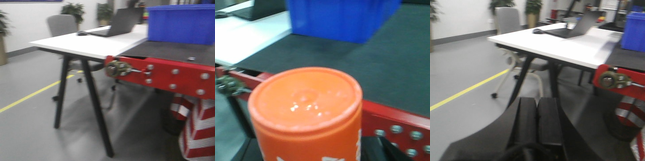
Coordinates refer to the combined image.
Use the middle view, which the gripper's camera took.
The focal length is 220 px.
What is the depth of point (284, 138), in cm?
7.6
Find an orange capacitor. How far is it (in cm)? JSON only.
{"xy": [309, 135], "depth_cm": 7.5}
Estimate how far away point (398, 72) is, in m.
0.629
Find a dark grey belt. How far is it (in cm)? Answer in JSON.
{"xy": [365, 59], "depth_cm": 69.7}
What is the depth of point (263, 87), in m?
0.099
